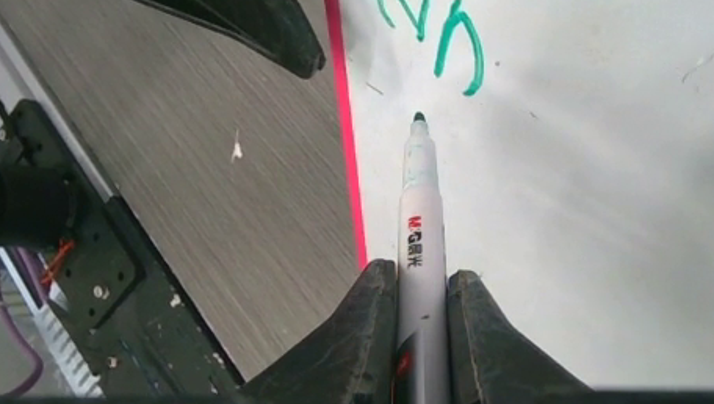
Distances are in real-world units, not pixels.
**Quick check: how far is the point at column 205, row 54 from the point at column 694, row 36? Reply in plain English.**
Looks like 41.4 cm.

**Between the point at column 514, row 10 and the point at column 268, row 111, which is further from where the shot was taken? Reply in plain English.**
The point at column 268, row 111 is the more distant one.

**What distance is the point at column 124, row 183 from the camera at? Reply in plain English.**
54.1 cm or so.

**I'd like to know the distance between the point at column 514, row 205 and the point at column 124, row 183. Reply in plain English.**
Best guess: 39.2 cm.

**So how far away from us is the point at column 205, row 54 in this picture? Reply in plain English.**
About 50.9 cm from the camera.

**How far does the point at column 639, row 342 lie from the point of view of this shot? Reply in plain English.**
About 21.0 cm.

